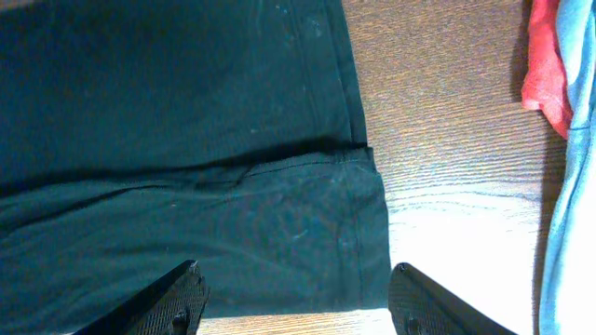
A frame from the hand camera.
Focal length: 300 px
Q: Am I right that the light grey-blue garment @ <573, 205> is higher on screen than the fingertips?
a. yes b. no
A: a
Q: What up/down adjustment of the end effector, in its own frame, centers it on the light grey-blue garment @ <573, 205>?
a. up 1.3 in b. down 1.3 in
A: b
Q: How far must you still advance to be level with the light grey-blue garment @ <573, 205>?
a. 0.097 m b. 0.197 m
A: a
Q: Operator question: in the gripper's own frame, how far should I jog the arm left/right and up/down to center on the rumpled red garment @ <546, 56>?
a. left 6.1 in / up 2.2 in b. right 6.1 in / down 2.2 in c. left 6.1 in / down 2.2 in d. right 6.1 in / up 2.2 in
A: d
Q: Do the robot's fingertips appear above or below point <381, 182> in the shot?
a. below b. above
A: a
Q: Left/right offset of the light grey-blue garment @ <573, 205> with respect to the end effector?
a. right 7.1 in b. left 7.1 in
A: a
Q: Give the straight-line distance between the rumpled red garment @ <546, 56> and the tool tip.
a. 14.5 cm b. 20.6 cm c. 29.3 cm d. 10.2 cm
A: b
